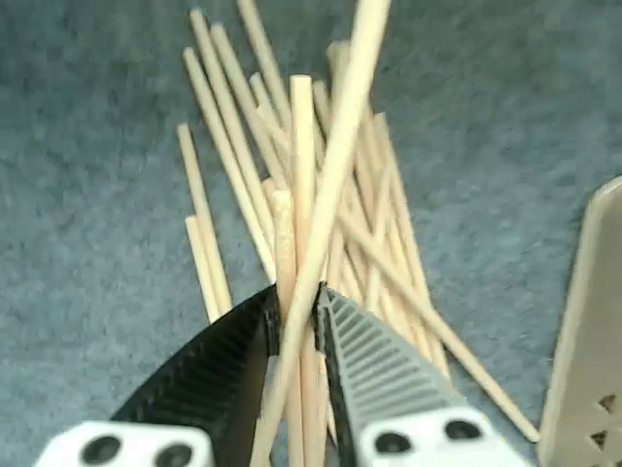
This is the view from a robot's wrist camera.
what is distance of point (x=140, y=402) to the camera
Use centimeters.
~8.4 cm
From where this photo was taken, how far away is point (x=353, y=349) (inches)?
~4.0 in
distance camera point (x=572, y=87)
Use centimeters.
~17.3 cm
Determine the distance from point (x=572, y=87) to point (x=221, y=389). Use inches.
~6.8 in
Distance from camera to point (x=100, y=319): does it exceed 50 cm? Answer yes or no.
No
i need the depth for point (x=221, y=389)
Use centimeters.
~9.0 cm
